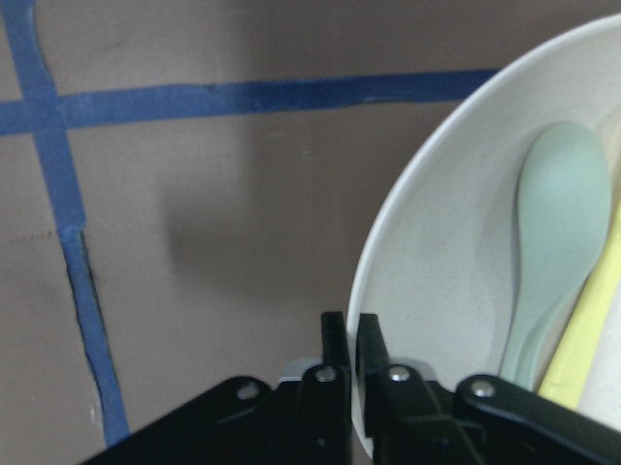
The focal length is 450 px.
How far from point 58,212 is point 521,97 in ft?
0.510

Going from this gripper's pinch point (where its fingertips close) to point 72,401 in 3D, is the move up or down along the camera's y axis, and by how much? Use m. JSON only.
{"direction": "down", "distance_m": 0.027}

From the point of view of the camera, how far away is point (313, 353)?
187 mm

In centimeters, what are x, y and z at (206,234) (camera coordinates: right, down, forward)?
(-4.0, 0.2, 16.1)

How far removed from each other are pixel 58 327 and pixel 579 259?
0.628 feet

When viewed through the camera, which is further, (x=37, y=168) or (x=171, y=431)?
(x=37, y=168)

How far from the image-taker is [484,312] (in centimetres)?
17.8

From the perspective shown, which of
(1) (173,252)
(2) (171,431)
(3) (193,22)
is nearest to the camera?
(2) (171,431)

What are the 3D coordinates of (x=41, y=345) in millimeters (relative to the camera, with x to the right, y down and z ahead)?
(-101, 42, 164)

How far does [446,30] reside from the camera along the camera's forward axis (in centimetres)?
15.2

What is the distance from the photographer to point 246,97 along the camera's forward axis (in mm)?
148

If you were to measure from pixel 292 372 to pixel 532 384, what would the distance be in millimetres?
125

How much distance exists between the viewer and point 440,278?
0.169m

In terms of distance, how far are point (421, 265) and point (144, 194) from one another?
0.329 ft

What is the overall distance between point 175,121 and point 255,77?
0.098 ft

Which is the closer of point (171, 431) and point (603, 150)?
point (171, 431)

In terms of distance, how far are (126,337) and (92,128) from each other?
3.04 inches

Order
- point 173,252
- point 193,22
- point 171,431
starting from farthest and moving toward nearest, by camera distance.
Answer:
1. point 173,252
2. point 193,22
3. point 171,431

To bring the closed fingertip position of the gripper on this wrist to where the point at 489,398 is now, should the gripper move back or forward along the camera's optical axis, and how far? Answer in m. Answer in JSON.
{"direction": "back", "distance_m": 0.059}

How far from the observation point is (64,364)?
168 millimetres

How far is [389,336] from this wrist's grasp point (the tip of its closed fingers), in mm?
19

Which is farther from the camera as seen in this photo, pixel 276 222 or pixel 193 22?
pixel 276 222

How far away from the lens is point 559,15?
0.157 meters

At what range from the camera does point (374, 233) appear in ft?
0.468

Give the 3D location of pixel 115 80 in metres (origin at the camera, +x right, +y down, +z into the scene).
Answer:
(-0.062, -0.046, 0.140)

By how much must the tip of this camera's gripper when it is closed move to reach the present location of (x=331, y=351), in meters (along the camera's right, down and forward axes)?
(-0.008, -0.005, -0.033)

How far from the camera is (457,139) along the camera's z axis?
0.486 feet
